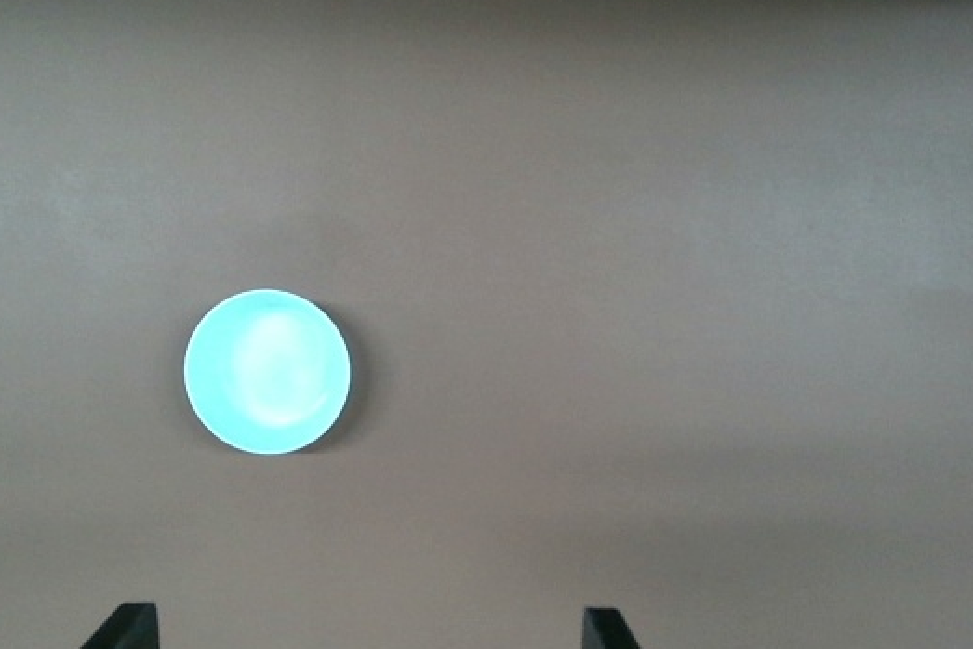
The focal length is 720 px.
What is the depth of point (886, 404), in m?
0.57
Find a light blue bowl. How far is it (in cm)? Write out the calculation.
Position in the image: (265, 357)
Opposite edges: (185, 371), (350, 371)
Size in pixels = 350 − 185 = 165 px
Actual size ≈ 12.2 cm
Distance = focal length × actual size ÷ size in pixels = 720 × 12.2 ÷ 165 = 53.2 cm
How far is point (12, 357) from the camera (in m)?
0.56
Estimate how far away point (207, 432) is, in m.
0.57
